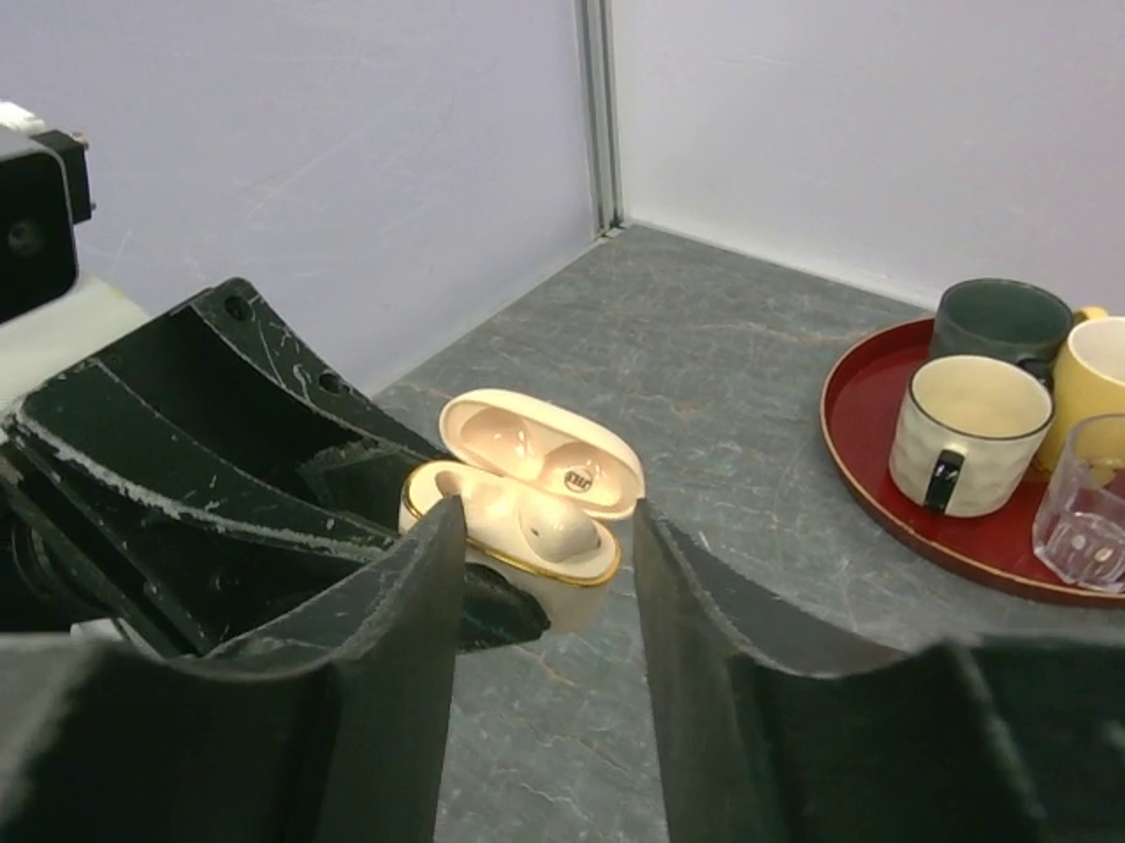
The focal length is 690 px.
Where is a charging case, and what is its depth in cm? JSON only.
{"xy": [521, 446], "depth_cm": 17.0}
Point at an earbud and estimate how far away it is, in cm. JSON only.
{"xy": [559, 531], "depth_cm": 15.8}
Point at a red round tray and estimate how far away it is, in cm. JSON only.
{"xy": [987, 548], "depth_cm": 46.9}
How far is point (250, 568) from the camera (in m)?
0.165
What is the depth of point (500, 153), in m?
0.773
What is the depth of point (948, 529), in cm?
48.3
